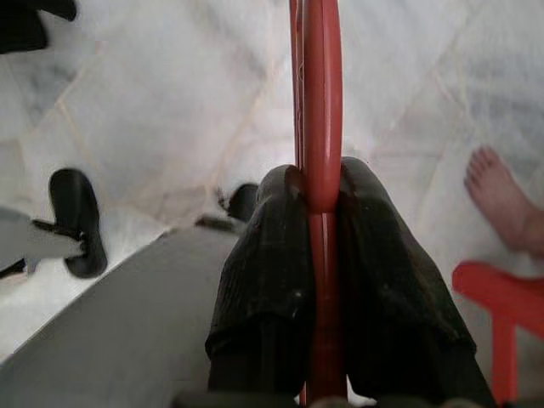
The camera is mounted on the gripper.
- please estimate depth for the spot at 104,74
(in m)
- The camera is 0.574 m from the spot at 104,74.
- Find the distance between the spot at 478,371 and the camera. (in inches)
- Maybe 2.5 in.
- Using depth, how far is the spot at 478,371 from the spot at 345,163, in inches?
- Estimated: 2.0 in.
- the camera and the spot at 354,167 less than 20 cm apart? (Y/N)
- Y
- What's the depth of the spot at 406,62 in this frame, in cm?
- The spot at 406,62 sits about 64.3 cm away.
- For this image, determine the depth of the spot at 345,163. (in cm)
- Maybe 8.5 cm.
